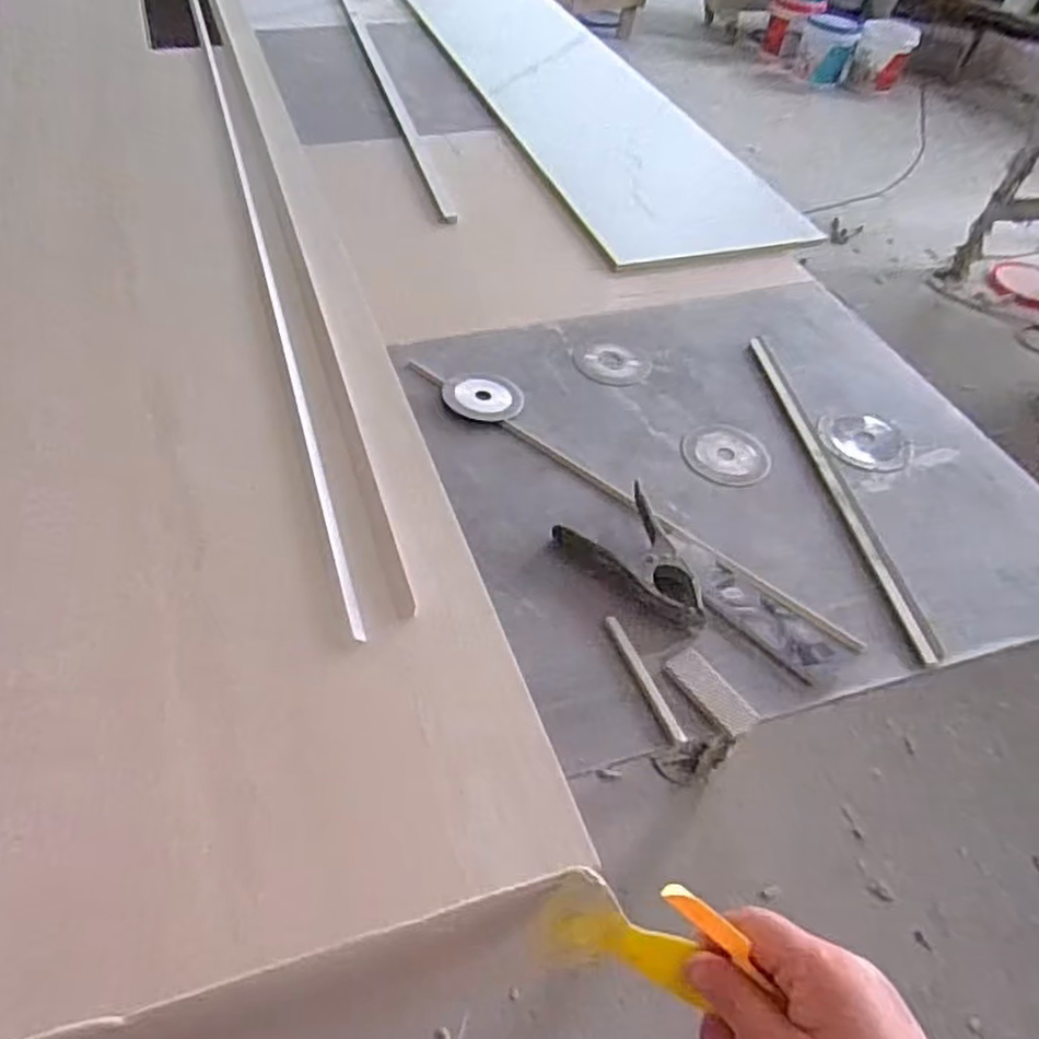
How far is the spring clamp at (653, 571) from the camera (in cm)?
76.4
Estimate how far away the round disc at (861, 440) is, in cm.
92.2
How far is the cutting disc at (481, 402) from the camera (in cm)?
95.1
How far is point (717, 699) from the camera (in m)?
0.688
